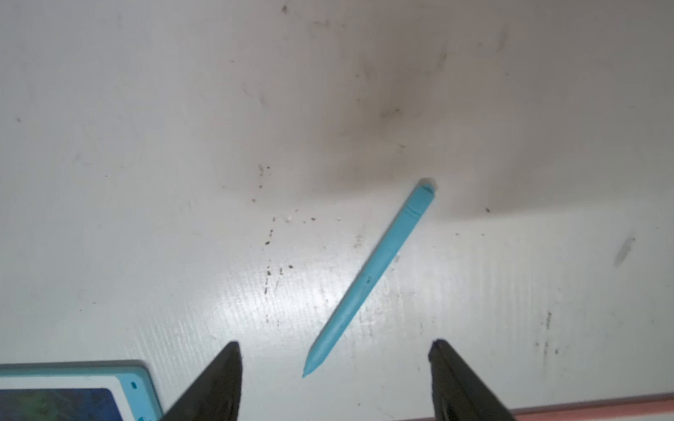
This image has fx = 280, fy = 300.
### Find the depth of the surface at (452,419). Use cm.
8.5 centimetres

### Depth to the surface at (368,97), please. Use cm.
11.8 centimetres

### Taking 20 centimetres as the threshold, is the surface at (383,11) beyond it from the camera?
Nope

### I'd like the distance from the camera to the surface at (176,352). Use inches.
6.4 inches

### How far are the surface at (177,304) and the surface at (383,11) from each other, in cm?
16.5 centimetres

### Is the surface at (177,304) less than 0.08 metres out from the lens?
Nope

